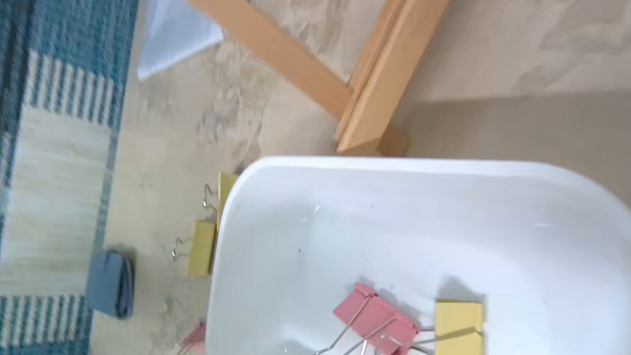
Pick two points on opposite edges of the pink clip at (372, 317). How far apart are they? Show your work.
True span ~ 5.2 cm
Edges: (347, 297), (409, 347)
Span in the image = sqrt((409 - 347)**2 + (347 - 297)**2) = 80 px
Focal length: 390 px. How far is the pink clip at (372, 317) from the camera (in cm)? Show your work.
Distance = focal length * true span / span in the image = 390 * 5.2 / 80 = 25.4 cm
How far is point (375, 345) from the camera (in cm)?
24.3
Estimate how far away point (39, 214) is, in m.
0.570
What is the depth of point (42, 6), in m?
0.537
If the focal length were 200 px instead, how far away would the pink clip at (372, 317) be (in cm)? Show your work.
Distance = focal length * true span / span in the image = 200 * 5.2 / 80 = 13.0 cm
